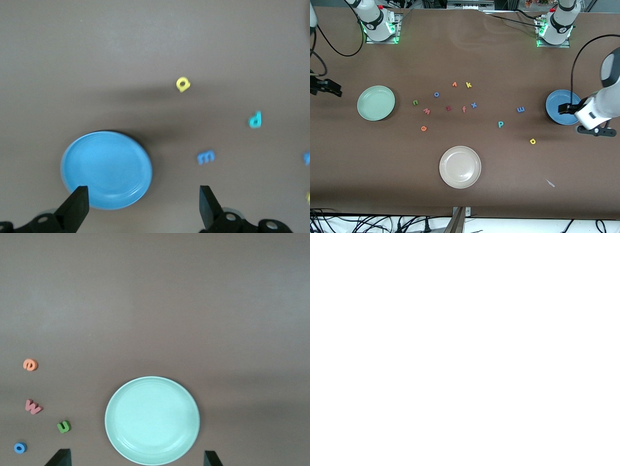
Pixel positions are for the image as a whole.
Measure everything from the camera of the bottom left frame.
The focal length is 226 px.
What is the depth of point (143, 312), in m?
0.461
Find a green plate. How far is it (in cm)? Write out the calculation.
Position in the image: (152, 420)
Opposite edges: (105, 421), (199, 421)
Apparent size = 199 - 105 = 94 px
Real size: about 20.0 cm
Distance = focal length * real size / apparent size = 226 * 20.0 / 94 = 48.1 cm
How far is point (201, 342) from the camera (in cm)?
46.8
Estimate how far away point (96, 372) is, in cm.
48.6
